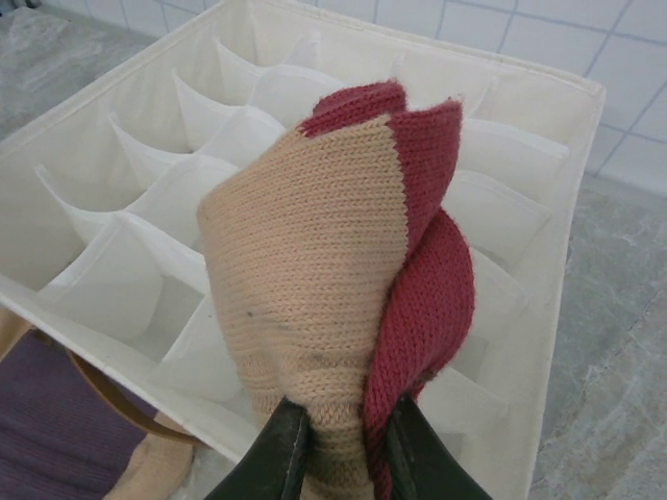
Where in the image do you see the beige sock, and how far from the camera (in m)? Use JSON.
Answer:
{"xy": [313, 260], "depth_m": 0.077}

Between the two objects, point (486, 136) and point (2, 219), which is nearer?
point (2, 219)

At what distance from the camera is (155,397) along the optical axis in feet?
0.533

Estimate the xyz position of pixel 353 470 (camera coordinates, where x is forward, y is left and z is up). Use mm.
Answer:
(74, -3, -40)

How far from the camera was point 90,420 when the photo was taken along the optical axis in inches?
9.75

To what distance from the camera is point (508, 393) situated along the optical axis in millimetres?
191

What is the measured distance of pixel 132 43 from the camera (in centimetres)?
52.2

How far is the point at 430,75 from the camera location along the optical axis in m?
0.336

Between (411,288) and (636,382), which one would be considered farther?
(636,382)

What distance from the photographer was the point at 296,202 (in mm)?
79

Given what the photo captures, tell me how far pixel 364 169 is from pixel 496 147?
0.251 metres

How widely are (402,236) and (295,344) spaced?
0.094 ft

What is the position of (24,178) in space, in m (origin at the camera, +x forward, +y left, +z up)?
(0.249, 0.194, 0.045)

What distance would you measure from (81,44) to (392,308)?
620 millimetres

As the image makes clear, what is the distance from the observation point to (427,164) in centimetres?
7.8

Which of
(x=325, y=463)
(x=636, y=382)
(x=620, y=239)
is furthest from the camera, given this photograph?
(x=620, y=239)

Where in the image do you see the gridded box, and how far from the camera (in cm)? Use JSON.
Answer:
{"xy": [500, 135], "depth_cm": 28.8}

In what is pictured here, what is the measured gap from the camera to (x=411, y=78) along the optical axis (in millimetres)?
342

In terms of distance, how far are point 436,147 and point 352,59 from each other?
1.033ft
